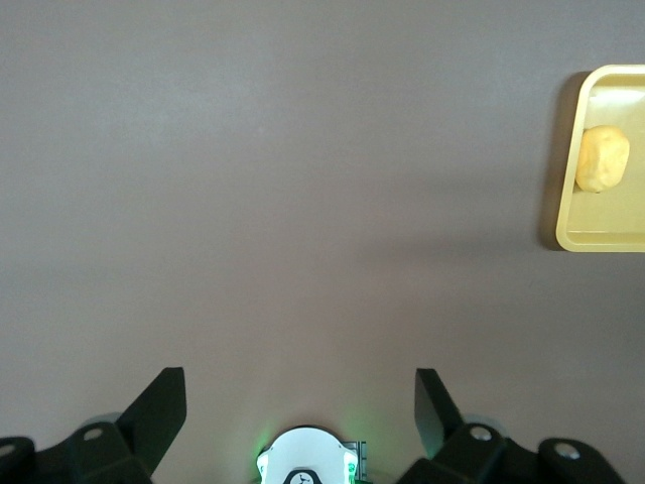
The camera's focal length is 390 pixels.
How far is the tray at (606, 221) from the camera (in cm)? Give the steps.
True size ≈ 25.9 cm
Edge pixels: (600, 68), (600, 251)
Size in the image = 251 - 68 = 183 px
Distance = focal length * true size / size in the image = 390 * 25.9 / 183 = 55.2 cm
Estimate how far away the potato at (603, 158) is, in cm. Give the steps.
True size ≈ 9.2 cm
Edge pixels: (597, 192), (609, 125)
Size in the image = sqrt((609 - 597)^2 + (192 - 125)^2) = 68 px
Distance = focal length * true size / size in the image = 390 * 9.2 / 68 = 52.8 cm
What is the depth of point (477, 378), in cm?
66.1
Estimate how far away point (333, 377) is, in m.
0.668
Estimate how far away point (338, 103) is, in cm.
54.9
